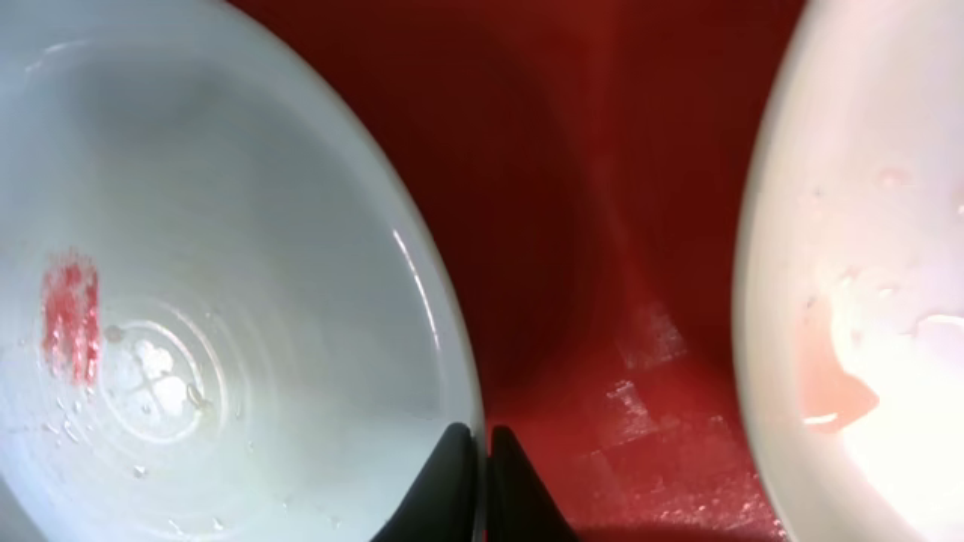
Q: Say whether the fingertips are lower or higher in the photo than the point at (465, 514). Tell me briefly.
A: In the photo, the fingertips appear higher than the point at (465, 514).
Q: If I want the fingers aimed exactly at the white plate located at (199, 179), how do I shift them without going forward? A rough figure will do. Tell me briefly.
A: Approximately 6 cm to the left and 4 cm up.
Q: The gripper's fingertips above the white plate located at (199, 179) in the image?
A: No.
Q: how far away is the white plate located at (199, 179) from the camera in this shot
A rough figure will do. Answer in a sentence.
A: It's 11 cm away.
